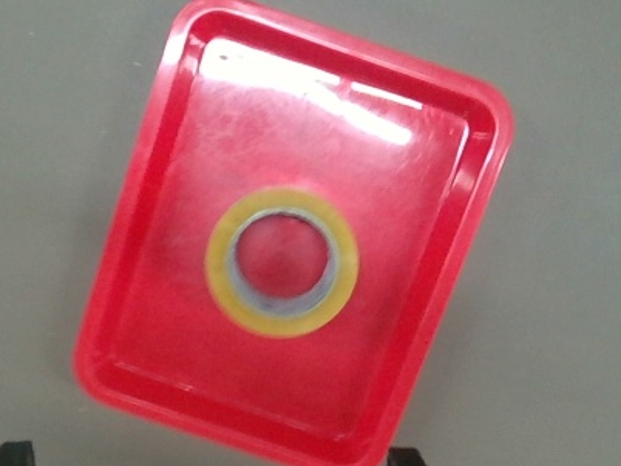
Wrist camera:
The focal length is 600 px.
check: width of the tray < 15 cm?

no

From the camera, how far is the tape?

About 47.8 cm.

